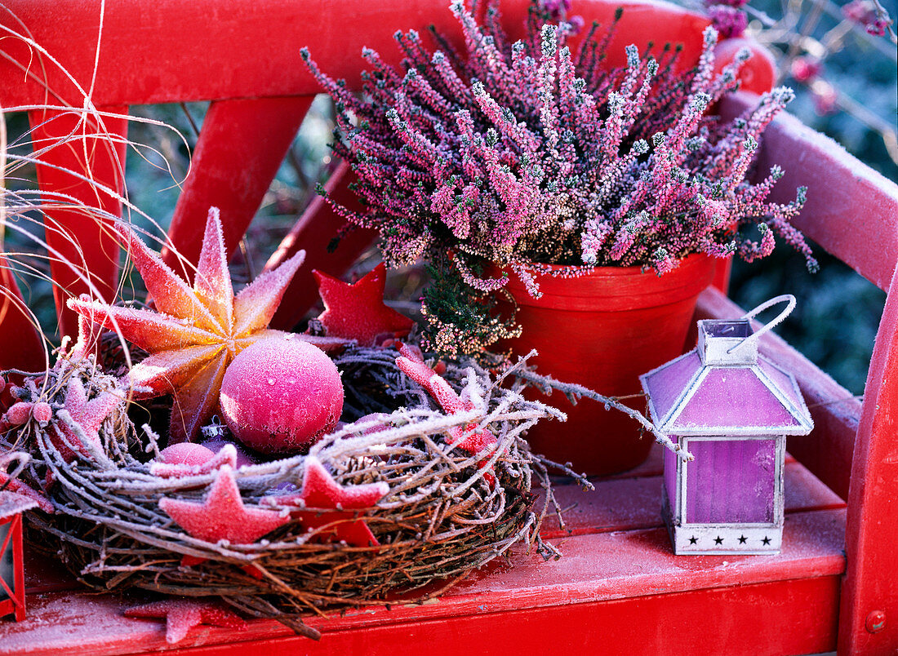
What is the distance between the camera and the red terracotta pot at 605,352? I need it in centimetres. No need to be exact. 88 centimetres
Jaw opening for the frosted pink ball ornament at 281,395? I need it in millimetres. 75 millimetres
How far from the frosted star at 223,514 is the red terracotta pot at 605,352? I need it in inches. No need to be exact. 12 inches
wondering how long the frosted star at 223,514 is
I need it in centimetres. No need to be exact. 7 centimetres
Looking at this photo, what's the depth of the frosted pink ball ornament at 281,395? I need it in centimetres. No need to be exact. 77 centimetres
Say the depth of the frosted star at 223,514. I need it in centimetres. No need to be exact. 69 centimetres
